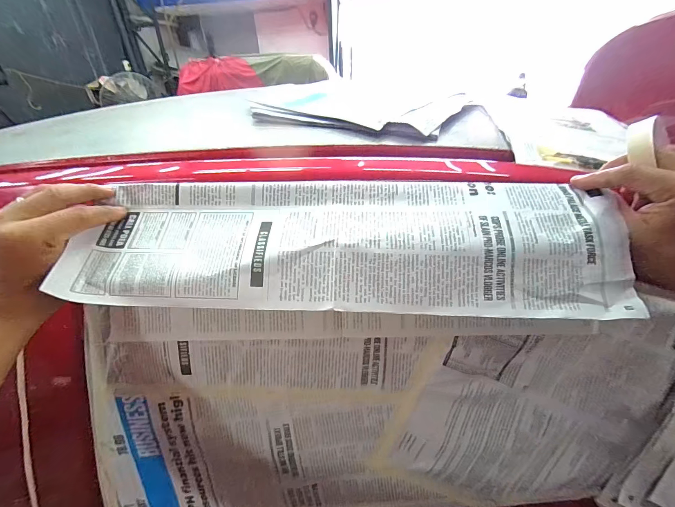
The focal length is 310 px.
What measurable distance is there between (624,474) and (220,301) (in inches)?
18.99

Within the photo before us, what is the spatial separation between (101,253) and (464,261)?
1.140 ft

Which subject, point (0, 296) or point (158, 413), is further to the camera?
point (158, 413)

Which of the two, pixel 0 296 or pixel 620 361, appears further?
pixel 620 361

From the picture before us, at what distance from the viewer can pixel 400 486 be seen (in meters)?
0.388

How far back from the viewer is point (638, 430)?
0.347 m

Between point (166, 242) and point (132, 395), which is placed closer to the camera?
point (166, 242)

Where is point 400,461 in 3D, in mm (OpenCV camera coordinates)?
(77, 252, 378)

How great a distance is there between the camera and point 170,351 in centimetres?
34.8

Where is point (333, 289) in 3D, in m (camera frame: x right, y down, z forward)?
(-0.004, 0.033, 0.282)

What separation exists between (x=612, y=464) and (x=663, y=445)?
0.056 meters

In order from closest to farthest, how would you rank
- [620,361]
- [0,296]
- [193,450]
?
[0,296]
[620,361]
[193,450]

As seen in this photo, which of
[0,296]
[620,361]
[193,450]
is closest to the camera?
[0,296]

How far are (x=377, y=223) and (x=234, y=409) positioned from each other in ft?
0.904

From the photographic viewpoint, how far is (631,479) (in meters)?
0.350

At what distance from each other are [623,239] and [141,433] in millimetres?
559

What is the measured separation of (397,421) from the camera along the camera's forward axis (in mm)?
366

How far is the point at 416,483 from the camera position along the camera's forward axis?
1.261 ft

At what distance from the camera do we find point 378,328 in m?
0.332

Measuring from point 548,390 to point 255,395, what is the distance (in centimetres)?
33.6

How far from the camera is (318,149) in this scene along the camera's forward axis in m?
0.396

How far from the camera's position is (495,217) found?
0.976ft

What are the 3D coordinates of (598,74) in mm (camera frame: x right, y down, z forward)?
(1008, -691, 1203)
